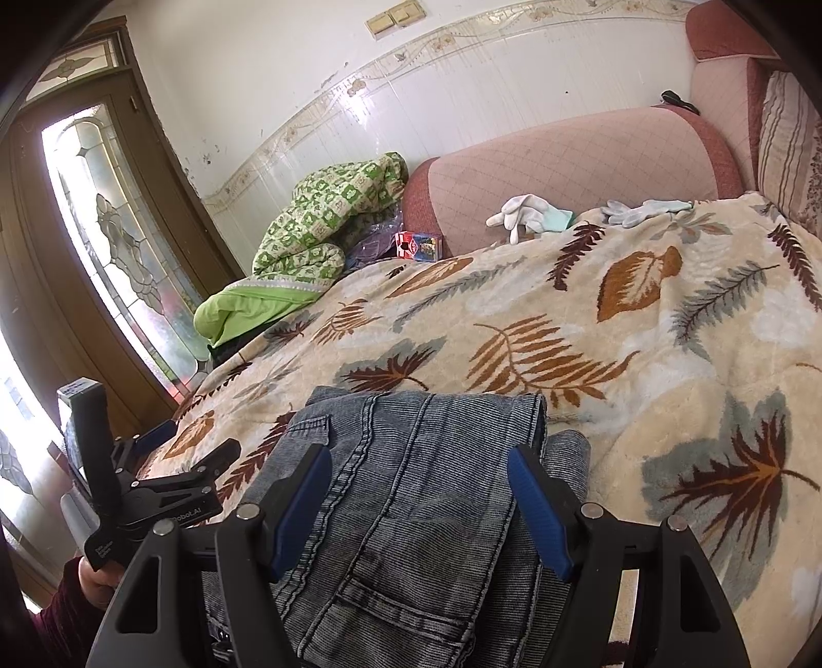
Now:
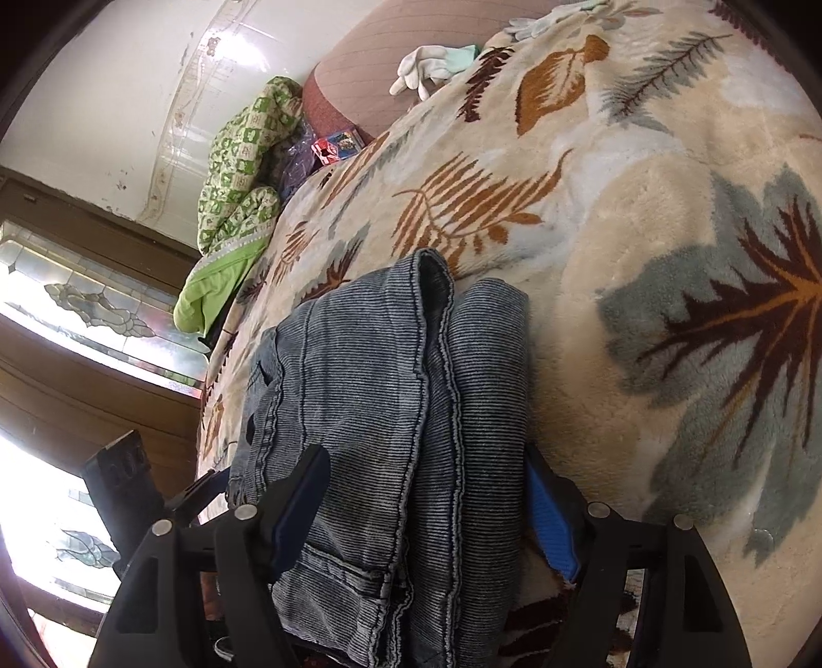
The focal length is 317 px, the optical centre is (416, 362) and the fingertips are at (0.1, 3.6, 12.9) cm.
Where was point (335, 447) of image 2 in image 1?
[429, 518]
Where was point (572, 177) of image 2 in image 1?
[638, 375]
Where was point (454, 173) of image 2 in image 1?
[537, 331]
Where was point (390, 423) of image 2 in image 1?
[478, 511]
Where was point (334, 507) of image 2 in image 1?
[425, 565]
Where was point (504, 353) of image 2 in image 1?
[580, 483]
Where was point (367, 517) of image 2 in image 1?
[455, 577]
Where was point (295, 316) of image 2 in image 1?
[405, 397]
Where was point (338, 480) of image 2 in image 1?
[429, 544]
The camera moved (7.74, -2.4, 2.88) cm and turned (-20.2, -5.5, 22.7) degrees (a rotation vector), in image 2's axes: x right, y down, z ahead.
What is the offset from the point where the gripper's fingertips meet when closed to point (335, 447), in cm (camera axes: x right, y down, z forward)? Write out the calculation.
Same point in image 1: (429, 518)
Lens distortion: small
Without the rotation = (429, 518) rotated by (20.2, 5.5, -22.7) degrees = (490, 378)
Disparity in x = 490 − 335 = 155 px
Pixels from centre = 490 − 416 = 74 px
Depth = (focal length × move right − pixels from centre × move ahead) / disparity = (317 × 7.74 − 74 × 2.88) / 155 = (2453.58 − 213.12) / 155 = 2240.46 / 155 = 14.5 cm
Right of the camera ≈ -3.9 cm
Down from the camera ≈ 4.1 cm
Offset = (right, down, depth) − fingertips = (-3.9, 4.1, 14.5) − (0.1, 3.6, 12.9) = (-4.0, 0.5, 1.6) cm
Would closing now pinch that exact spot? maybe
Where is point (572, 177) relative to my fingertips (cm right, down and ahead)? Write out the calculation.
Same point in image 1: (638, 375)
Lens distortion: too large to triangulate
Estimated depth ≈ 12.3 cm
Right of the camera ≈ 7.7 cm
Down from the camera ≈ -9.2 cm
Offset = (right, down, depth) − fingertips = (7.7, -9.2, 12.3) − (0.1, 3.6, 12.9) = (7.6, -12.8, -0.6) cm
Would closing now pinch that exact spot? no
